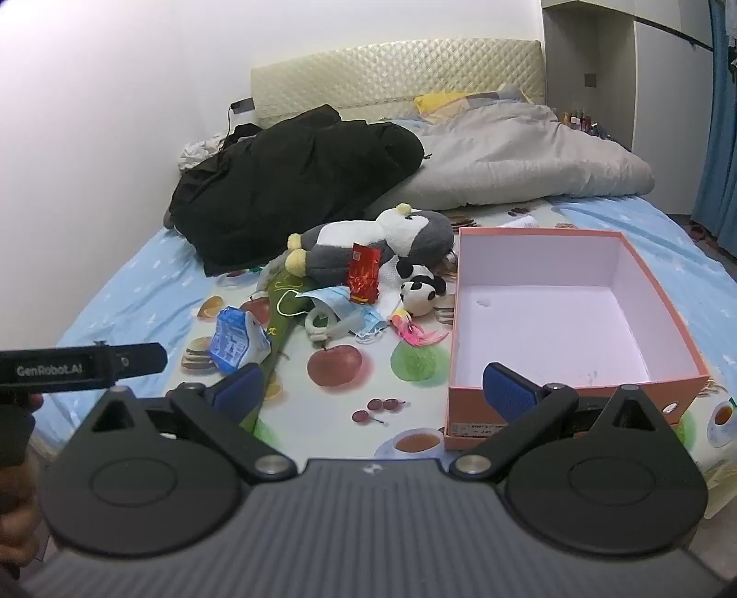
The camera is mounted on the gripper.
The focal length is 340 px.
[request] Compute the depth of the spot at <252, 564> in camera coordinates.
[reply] about 3.3 cm
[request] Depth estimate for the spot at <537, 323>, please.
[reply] about 51.1 cm
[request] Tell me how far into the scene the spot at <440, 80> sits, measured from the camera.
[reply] about 172.9 cm
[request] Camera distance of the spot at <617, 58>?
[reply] about 126.0 cm
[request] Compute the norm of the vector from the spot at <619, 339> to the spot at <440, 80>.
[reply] about 183.3 cm
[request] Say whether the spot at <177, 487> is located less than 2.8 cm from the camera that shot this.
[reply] no
